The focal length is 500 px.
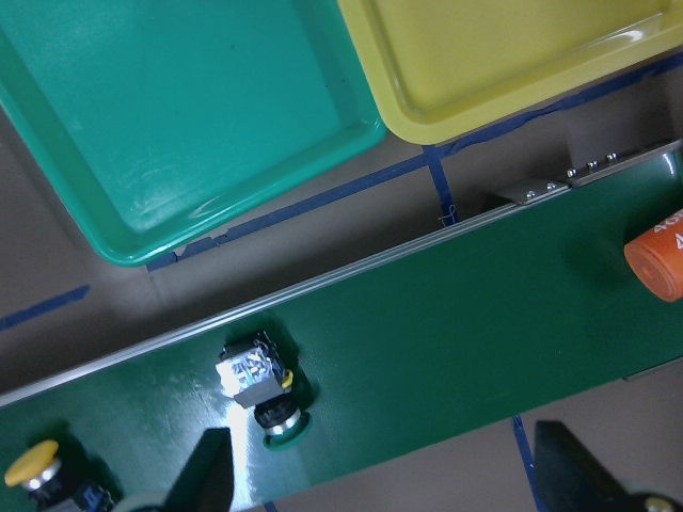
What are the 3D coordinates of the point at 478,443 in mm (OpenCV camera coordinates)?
(126, 174, 462)

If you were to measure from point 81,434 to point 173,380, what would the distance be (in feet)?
0.28

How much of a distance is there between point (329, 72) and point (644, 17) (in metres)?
0.24

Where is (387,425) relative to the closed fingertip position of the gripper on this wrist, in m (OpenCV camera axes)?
(0.022, 0.070, 0.214)

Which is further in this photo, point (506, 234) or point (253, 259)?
point (253, 259)

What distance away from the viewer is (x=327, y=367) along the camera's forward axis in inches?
14.21

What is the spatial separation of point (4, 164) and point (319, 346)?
0.28 meters

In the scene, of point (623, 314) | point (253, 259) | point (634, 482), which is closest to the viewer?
point (623, 314)

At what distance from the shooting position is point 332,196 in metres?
0.40

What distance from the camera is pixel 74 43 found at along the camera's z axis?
1.188 feet

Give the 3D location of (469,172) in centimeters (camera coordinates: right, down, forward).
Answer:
(10.0, -6.7, 39.7)

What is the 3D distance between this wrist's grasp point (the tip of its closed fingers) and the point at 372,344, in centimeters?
19.7

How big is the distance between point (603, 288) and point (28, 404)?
0.42 metres

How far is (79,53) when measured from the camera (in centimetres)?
36.4

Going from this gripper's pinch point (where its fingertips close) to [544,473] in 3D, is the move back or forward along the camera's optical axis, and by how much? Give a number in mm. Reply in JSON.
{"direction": "back", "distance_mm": 22}

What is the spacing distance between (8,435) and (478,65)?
1.467ft

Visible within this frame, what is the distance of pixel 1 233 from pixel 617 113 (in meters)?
0.50

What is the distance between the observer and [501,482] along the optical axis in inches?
18.68

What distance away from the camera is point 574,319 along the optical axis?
1.169 ft

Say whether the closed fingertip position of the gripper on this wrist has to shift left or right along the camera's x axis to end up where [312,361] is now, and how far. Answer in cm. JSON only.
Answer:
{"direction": "left", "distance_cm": 3.5}

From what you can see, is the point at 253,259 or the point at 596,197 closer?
the point at 596,197

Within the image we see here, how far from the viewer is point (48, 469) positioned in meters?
0.35

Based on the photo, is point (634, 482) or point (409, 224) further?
point (634, 482)

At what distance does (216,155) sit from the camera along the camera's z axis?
1.264ft

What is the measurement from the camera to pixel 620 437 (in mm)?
466

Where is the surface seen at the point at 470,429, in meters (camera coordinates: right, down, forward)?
(0.096, 0.131, 0.376)

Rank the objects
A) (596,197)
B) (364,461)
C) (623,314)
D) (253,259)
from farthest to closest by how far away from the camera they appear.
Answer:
(253,259) → (364,461) → (623,314) → (596,197)
